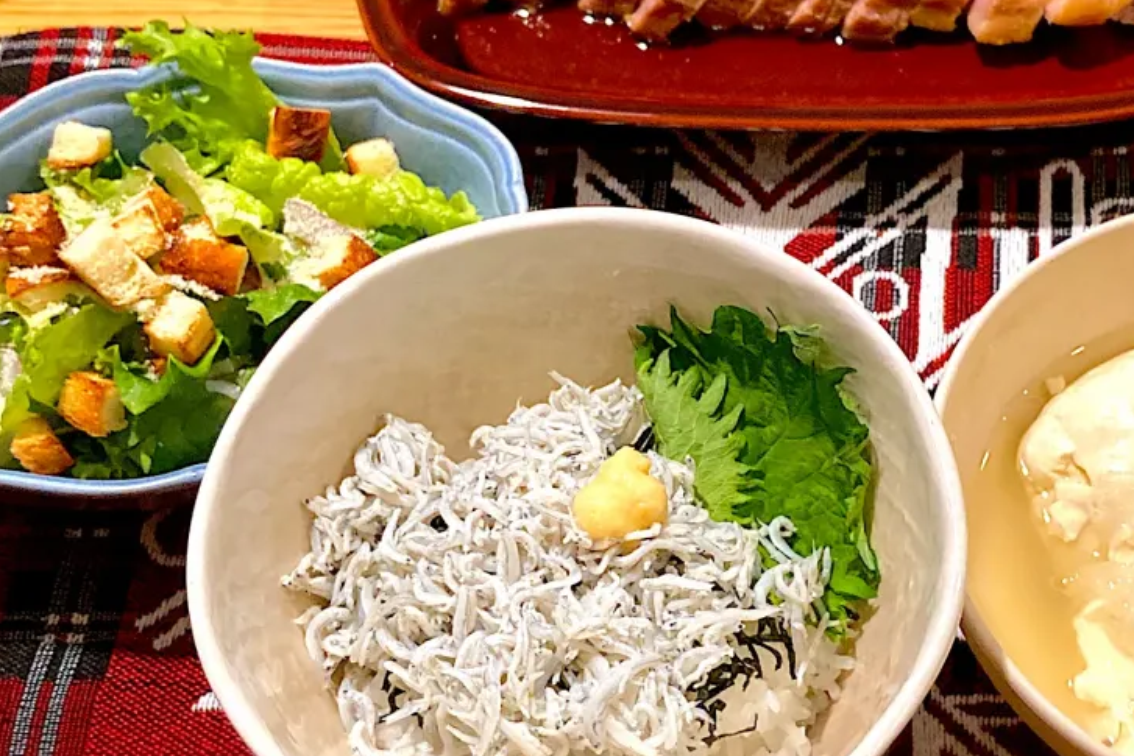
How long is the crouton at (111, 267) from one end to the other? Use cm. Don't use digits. Two centimetres
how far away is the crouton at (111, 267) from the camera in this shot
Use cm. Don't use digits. Forty-six centimetres
